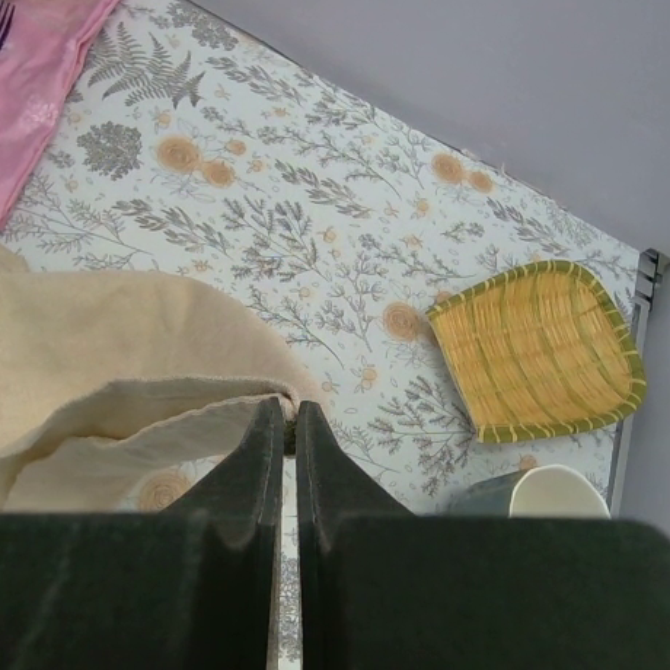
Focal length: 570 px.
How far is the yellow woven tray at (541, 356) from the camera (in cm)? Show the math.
True size ≈ 16.1 cm
Edge pixels: (507, 271), (573, 433)
Size in pixels = sqrt((573 - 507)^2 + (433 - 271)^2) = 175 px
Distance from the camera = focal length * true size / size in pixels = 570 * 16.1 / 175 = 52.4 cm
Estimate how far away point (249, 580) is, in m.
0.048
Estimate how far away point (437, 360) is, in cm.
53.4
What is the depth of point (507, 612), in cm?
3.0
